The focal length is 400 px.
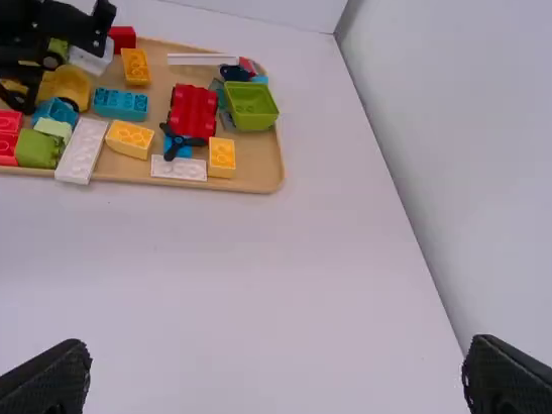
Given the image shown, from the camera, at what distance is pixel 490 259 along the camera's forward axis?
1.520ft

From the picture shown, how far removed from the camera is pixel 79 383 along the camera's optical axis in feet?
0.297

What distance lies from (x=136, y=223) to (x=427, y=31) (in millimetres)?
491

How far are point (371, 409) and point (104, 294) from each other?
11.29 inches

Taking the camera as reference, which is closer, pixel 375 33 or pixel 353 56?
pixel 375 33

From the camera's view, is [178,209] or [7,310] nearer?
[7,310]

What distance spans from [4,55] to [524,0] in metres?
0.544

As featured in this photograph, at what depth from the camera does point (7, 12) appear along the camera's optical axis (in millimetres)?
368

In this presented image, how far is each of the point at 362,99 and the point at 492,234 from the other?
0.374 m

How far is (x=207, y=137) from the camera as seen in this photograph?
1.638 ft

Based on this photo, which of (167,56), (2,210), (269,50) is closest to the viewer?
(2,210)

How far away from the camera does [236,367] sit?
37.4cm

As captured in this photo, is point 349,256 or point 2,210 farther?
point 349,256

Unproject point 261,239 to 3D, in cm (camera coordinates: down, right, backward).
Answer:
(3.9, -1.7, -46.7)

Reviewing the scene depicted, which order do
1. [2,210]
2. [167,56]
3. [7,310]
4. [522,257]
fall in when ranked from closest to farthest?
[7,310]
[2,210]
[522,257]
[167,56]

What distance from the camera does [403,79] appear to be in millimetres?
632

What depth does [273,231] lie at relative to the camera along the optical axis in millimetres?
479

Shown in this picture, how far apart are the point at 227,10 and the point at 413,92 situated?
36.9cm

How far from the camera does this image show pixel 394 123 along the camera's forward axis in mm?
648

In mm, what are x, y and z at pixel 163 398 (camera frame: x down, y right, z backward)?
(167, -98, -341)

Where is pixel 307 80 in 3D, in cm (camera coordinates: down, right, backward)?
(-21.9, 5.4, -68.7)

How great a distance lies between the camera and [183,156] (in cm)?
47.9

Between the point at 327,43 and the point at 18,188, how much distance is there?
1.977ft
